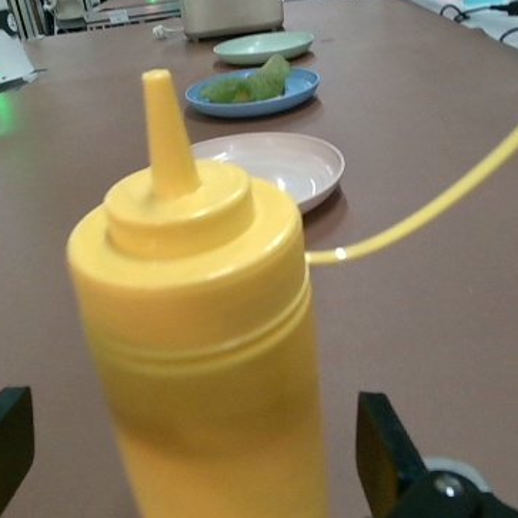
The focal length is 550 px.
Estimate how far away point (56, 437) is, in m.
0.294
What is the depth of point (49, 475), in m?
0.272
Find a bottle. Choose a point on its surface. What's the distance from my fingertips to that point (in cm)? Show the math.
Where the fingertips would meet: pixel (199, 403), depth ~ 16.4 cm
Bottle: pixel (190, 271), depth ~ 12.0 cm
Ahead = object depth - fingertip depth = 12.0 - 16.4 = -4.4 cm
Right of the fingertips ~ 0.1 cm
Down from the fingertips ~ -4.5 cm
Distance = sqrt(ahead**2 + right**2 + down**2) = sqrt((-4.4)**2 + 0.1**2 + (-4.5)**2) = 6.3 cm
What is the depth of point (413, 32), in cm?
110.7
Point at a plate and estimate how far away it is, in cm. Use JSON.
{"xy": [304, 164], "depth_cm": 56.0}
